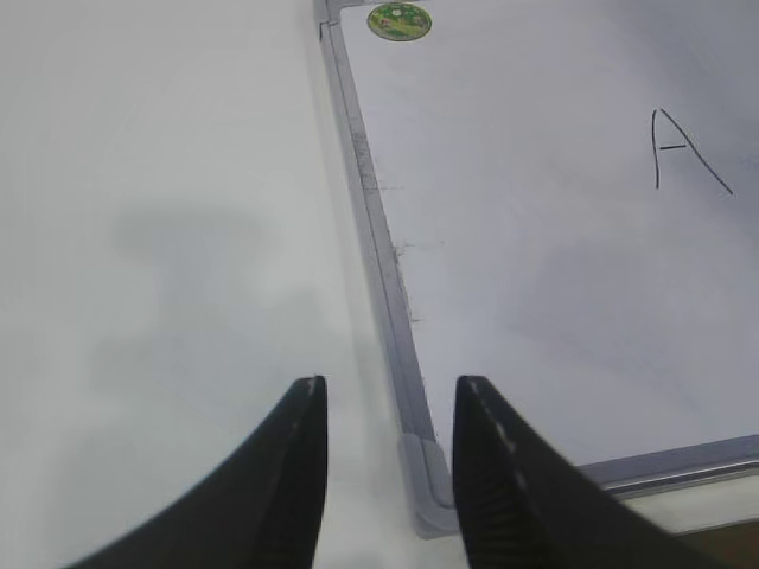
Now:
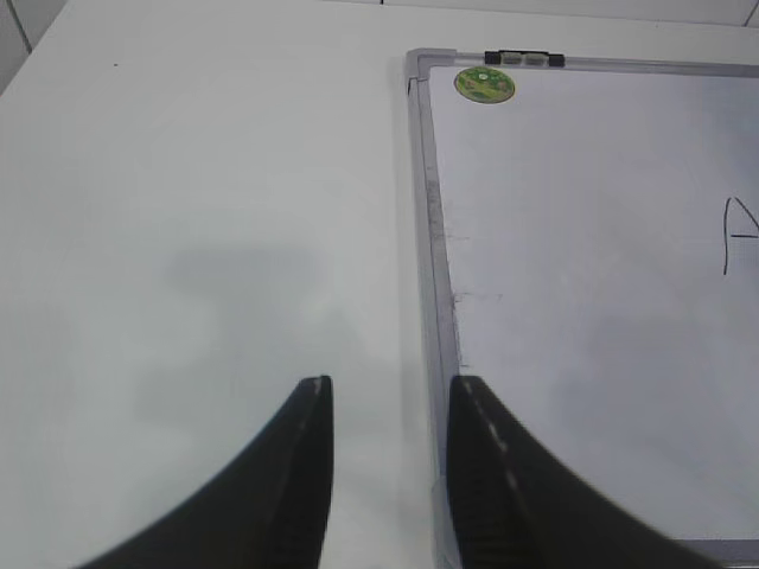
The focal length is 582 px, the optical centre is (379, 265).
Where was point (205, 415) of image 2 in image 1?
[154, 413]
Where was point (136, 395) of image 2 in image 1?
[77, 404]
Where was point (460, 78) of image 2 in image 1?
[373, 17]
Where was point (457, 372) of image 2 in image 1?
[407, 327]
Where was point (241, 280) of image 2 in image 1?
[171, 266]
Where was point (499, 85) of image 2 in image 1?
[415, 20]
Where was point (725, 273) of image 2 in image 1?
[657, 187]
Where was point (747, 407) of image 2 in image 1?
[690, 316]
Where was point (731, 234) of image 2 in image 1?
[659, 146]
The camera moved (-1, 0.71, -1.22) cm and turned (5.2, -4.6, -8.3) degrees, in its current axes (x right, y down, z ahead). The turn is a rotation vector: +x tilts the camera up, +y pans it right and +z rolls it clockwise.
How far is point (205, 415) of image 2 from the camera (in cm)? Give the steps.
In image 1: (154, 413)
Lens distortion: small
Without the rotation = (154, 413) rotated by (-5.2, 4.6, 8.3) degrees = (179, 434)
Disparity in x = 179 - 205 = -26 px
Pixels from centre = 179 - 379 = -200 px
Depth = (focal length × move right - pixels from centre × move ahead) / disparity = (582 × (-1) - (-200) × (-1.22)) / (-26) = (-582 - 244) / (-26) = -826 / (-26) = 31.8 cm
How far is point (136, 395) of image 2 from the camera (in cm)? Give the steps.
In image 1: (77, 404)
Lens distortion: small
Without the rotation = (77, 404) rotated by (-5.2, 4.6, 8.3) degrees = (108, 413)
Disparity in x = 108 - 136 = -28 px
Pixels from centre = 108 - 379 = -271 px
Depth = (focal length × move right - pixels from centre × move ahead) / disparity = (582 × (-1) - (-271) × (-1.22)) / (-28) = (-582 - 330.62) / (-28) = -912.62 / (-28) = 32.6 cm
